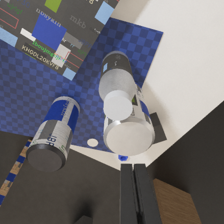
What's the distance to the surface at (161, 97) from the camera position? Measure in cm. about 33.6cm
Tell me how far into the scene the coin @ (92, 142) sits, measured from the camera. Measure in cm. about 39.3cm
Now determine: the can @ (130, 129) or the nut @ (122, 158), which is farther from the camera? the nut
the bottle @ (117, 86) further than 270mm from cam nope
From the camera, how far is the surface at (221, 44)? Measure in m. about 0.284m
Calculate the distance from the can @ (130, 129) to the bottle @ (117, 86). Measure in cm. about 5.9cm
